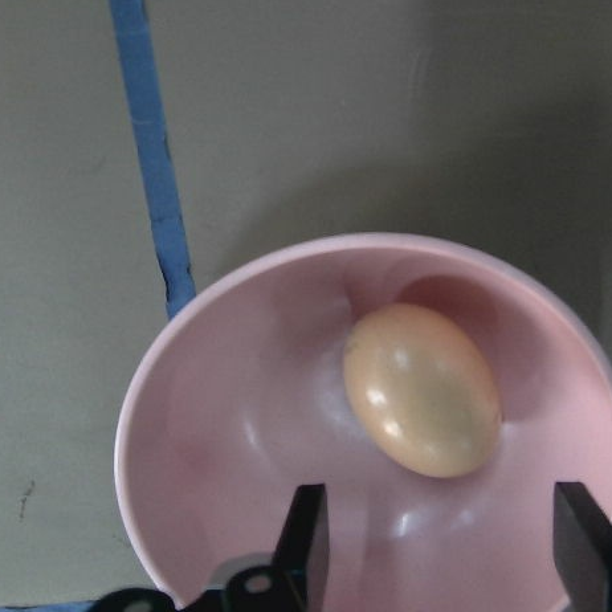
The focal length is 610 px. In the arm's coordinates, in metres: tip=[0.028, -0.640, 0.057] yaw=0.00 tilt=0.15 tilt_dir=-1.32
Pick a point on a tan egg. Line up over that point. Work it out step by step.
Tan egg: at (420, 386)
Spot straight below the gripper: (429, 470)
Offset right in the image: about -0.003 m
Offset up in the image: about 0.027 m
Image right, in the arm's axes = (cos(yaw), sin(yaw)) = (cos(0.00), sin(0.00)) = (1.000, 0.000)
Image up, in the arm's axes = (-sin(yaw), cos(yaw)) = (0.000, 1.000)
Move = offset right * image right + offset up * image up = -0.003 * (1.000, 0.000) + 0.027 * (0.000, 1.000) = (-0.003, 0.027) m
Target = tip + move = (0.028, -0.640) + (-0.003, 0.027) = (0.025, -0.613) m
Distance to move = sqrt((-0.003)^2 + 0.027^2) = 0.027 m
Lined up before moving (within 0.02 m)? 0.027 >= 0.02, so no
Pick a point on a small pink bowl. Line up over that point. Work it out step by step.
Small pink bowl: at (235, 419)
Spot straight below the gripper: (429, 470)
Offset right in the image: about -0.060 m
Offset up in the image: about 0.010 m
Image right, in the arm's axes = (cos(yaw), sin(yaw)) = (cos(0.00), sin(0.00)) = (1.000, 0.000)
Image up, in the arm's axes = (-sin(yaw), cos(yaw)) = (0.000, 1.000)
Move = offset right * image right + offset up * image up = -0.060 * (1.000, 0.000) + 0.010 * (0.000, 1.000) = (-0.060, 0.010) m
Target = tip + move = (0.028, -0.640) + (-0.060, 0.010) = (-0.032, -0.630) m
Distance to move = sqrt((-0.060)^2 + 0.010^2) = 0.061 m
Lined up before moving (within 0.02 m)? 0.061 >= 0.02, so no
